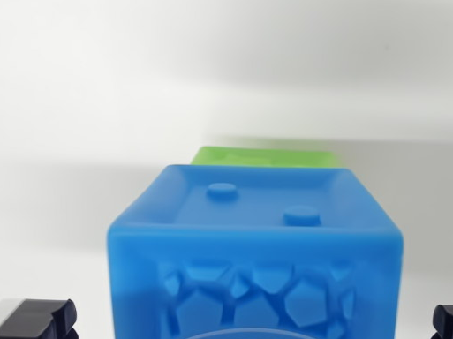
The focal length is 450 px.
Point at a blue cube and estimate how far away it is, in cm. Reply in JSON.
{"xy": [255, 274], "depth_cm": 8.3}
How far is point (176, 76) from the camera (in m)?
0.172
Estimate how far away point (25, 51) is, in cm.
17.0
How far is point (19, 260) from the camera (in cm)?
19.6
